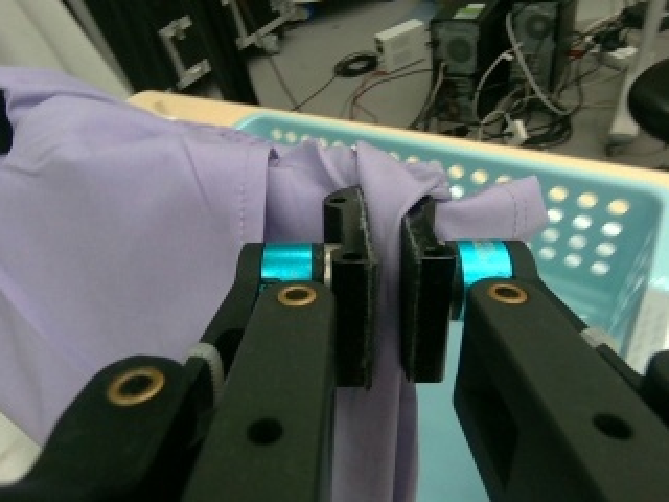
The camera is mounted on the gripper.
Looking at this photo, what's the depth of the basket at (594, 241)?
Somewhere near 254 millimeters.

Looking at this photo, what's the depth of the cloth at (103, 241)?
Somewhere near 132 millimeters.

Looking at this photo, what's the depth of pixel (657, 70)?
Somewhere near 833 millimeters.

Looking at this photo, what's the depth of pixel (567, 21)?
Somewhere near 1508 millimeters.

Looking at this photo, what's the depth of pixel (454, 21)?
Somewhere near 1382 millimeters.

